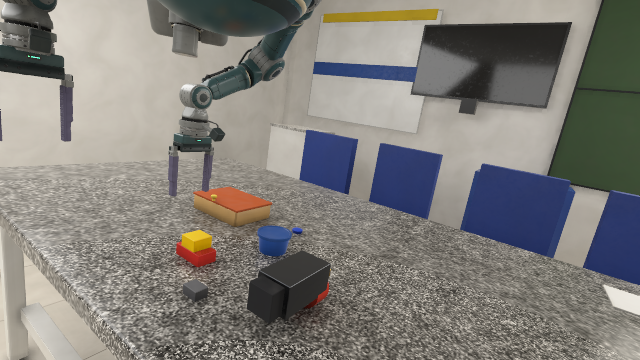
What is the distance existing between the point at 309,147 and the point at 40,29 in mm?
2105

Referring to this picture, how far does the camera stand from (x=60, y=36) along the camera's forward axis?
8.914ft

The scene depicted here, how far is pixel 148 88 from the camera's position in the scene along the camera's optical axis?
341.6 centimetres

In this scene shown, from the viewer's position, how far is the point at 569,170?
3188mm

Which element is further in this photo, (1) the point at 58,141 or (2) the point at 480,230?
(1) the point at 58,141

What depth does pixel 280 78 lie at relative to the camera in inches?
197.96

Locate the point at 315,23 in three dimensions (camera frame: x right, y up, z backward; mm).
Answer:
(-68, 2375, -4767)

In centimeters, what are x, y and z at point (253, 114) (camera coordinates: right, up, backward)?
(-100.5, 98.9, -474.6)

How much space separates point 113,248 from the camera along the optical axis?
75.8 cm

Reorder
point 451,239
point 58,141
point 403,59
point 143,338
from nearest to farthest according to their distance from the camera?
point 143,338 → point 451,239 → point 58,141 → point 403,59

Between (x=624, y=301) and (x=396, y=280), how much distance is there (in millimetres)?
665

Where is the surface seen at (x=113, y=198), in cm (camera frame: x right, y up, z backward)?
(-70.6, -6.3, -107.4)

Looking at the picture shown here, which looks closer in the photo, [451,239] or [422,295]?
[422,295]

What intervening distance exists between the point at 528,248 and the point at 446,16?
3.046 m

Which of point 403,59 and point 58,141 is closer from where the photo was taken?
point 58,141

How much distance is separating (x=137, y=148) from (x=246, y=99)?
1663mm

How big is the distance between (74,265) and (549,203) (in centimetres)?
209.4

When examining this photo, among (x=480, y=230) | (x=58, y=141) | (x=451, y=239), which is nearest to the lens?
(x=451, y=239)

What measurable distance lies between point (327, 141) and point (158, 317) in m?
1.990

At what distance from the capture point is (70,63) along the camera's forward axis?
281.7cm

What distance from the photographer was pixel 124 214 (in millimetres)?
959

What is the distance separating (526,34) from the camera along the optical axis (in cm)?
326.1

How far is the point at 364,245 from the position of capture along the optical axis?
1006mm
